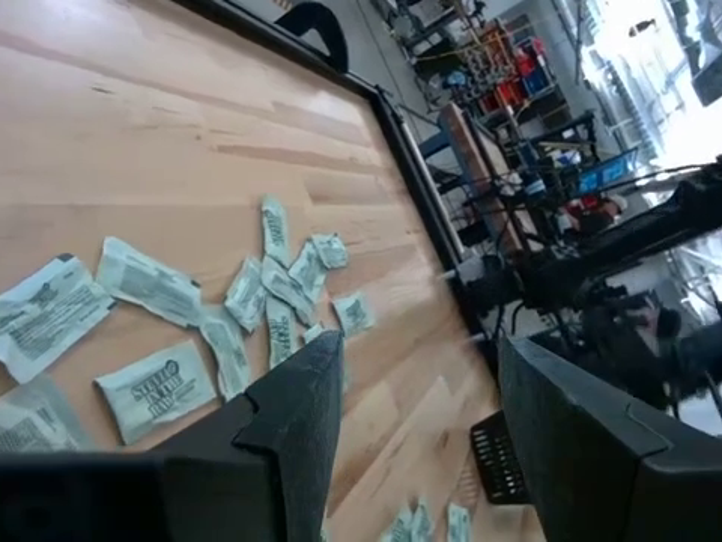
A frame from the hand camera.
Q: At what distance from the camera does pixel (578,89) appear, in centimeters?
A: It's about 419.4 centimetres away.
Q: the depth at pixel (167,423), in centimeters?
A: It's about 24.2 centimetres away.
Q: Pixel (283,59) is less than 100 centimetres from camera, true? Write 1 for yes and 0 for no.
A: 1
Q: For pixel (69,122) and pixel (646,234), whose distance to the camera is larger?
A: Pixel (646,234).
Q: Compare the depth of pixel (91,243) and pixel (640,145); which is closer to the camera?
A: Pixel (91,243) is nearer.
